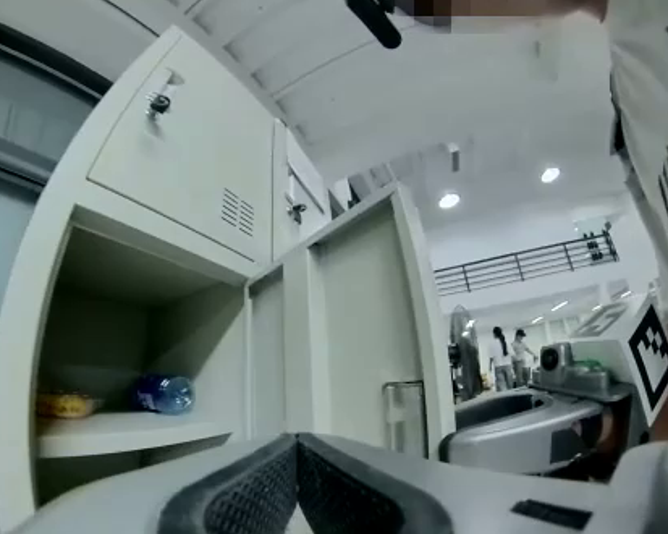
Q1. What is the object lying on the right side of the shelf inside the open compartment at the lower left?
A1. It is a plastic bottle with a blue label lying on its side.

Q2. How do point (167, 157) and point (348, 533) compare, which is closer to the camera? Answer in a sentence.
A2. The nearer one is point (348, 533).

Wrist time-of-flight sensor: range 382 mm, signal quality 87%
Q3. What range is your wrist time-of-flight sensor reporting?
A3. 382 mm

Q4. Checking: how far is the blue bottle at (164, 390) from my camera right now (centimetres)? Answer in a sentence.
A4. It's roughly 29.7 cm from the lens.

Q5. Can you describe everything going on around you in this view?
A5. My gripper is in front of a pale metal locker whose lower door is open, showing a shelf with a bottle lying on its side and a yellowish item. To the right there is another grey device with a camera-like unit on top and a black-and-white marker panel beside it. Farther back are a fan, two people standing, and an upper level with a dark railing under a white ceiling with lights.

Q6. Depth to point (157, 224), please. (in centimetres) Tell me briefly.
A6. Estimated at 22.6 cm.

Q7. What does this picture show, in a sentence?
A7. It shows a gripper facing an open pale locker compartment with a couple of items on its shelf, inside a large white room with people in the background.

